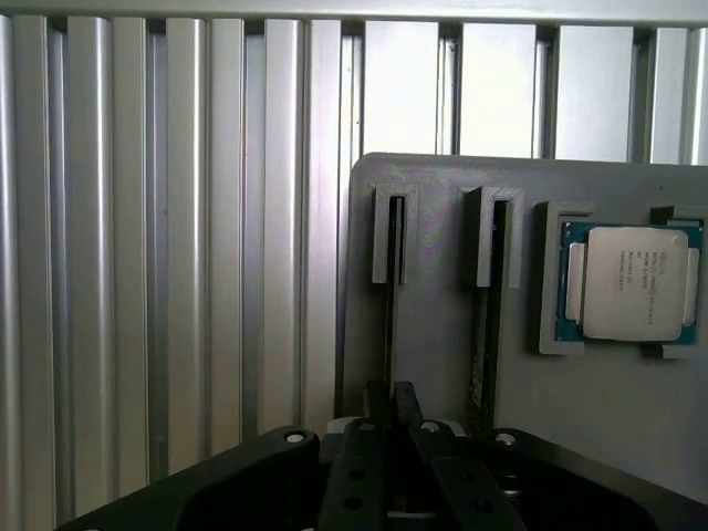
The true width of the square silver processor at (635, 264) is 38 mm.
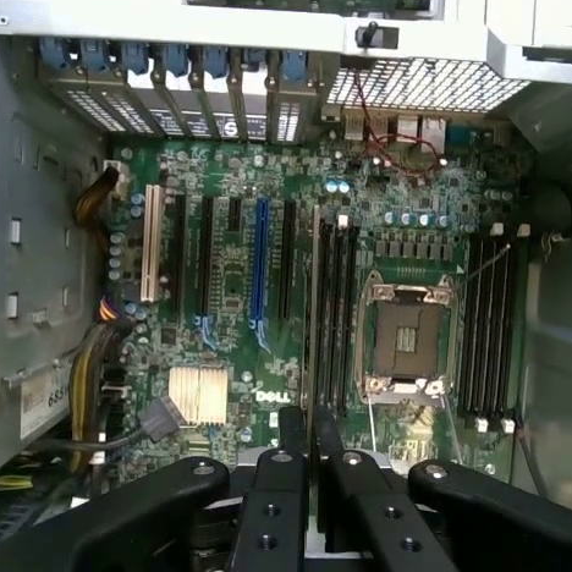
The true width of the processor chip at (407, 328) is 48 mm.
